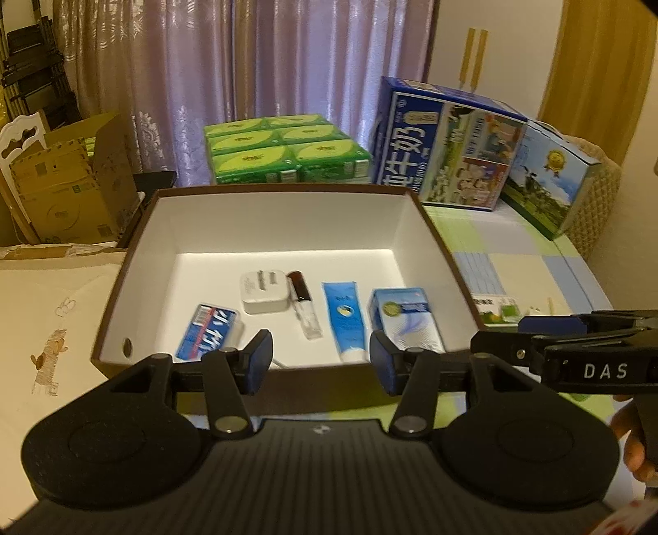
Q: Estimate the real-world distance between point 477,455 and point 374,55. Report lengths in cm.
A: Around 146.6 centimeters
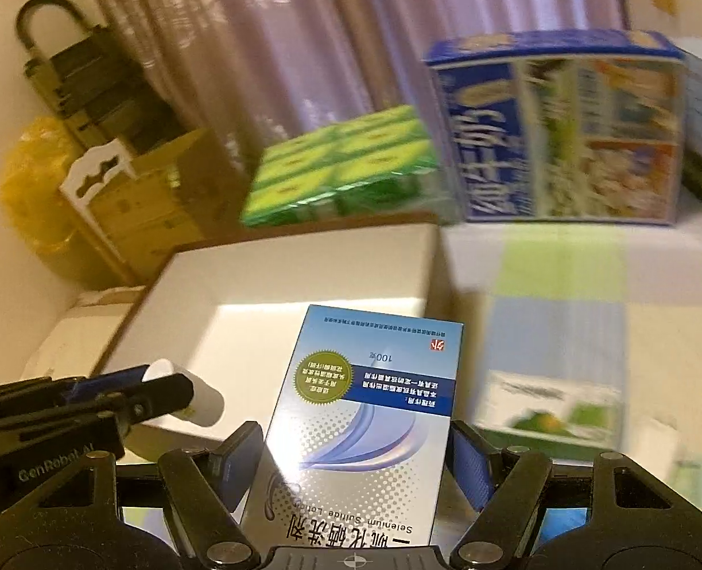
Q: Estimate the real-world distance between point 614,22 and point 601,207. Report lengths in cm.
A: Around 100.8 centimeters
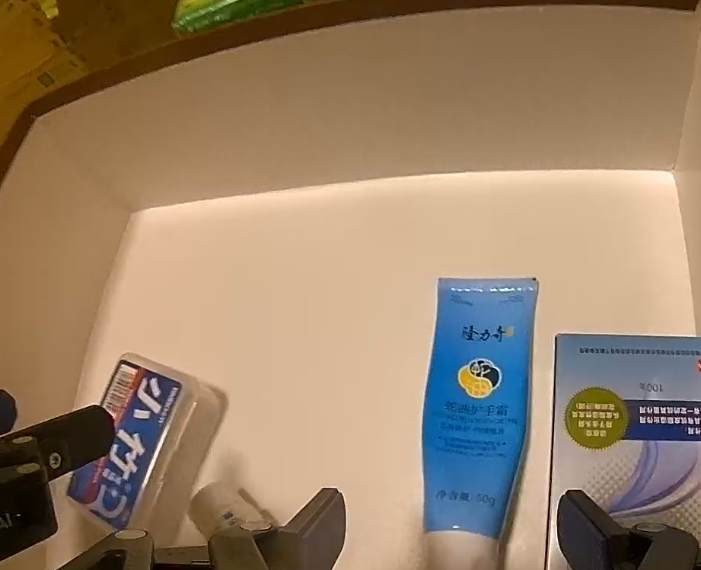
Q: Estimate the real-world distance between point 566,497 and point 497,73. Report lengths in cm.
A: Around 18.0 centimeters
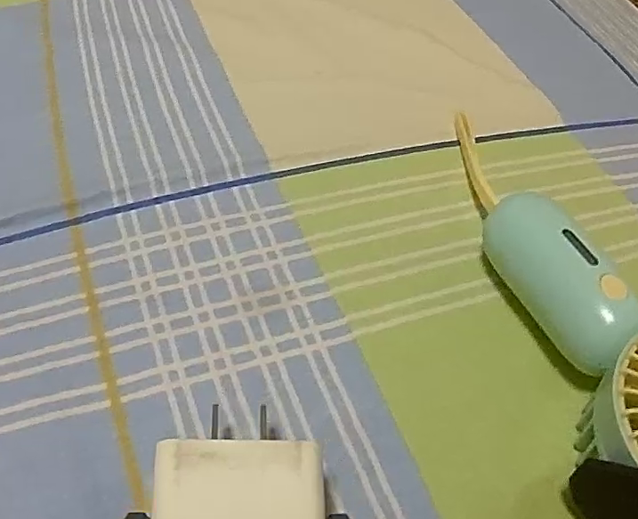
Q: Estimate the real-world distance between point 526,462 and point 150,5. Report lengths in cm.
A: Around 28.2 centimeters
